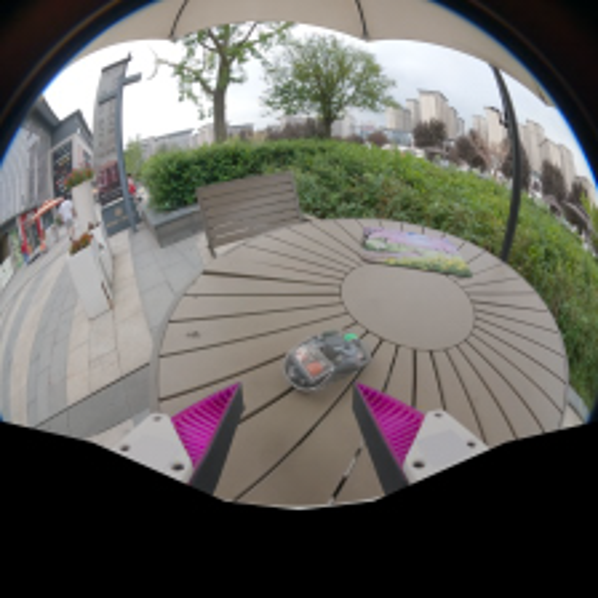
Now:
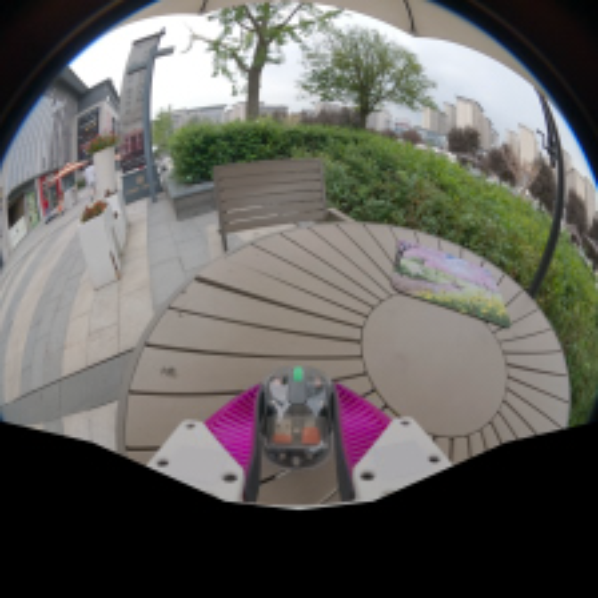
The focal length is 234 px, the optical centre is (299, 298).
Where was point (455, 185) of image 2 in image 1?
[421, 178]
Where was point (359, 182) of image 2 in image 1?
[329, 190]
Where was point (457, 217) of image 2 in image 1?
[426, 207]
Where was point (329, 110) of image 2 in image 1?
[294, 123]
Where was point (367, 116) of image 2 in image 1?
[331, 124]
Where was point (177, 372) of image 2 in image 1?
[200, 333]
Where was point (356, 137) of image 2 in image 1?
[322, 147]
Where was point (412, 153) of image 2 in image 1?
[377, 155]
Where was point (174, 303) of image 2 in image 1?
[188, 291]
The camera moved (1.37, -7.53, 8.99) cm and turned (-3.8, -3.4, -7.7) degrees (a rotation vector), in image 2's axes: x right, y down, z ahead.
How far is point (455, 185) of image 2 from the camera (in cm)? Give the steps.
In image 1: (421, 178)
Lens distortion: too large to triangulate
Depth: about 168.6 cm
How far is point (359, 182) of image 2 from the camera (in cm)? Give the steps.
In image 1: (329, 190)
Lens distortion: too large to triangulate
Depth: about 224.0 cm
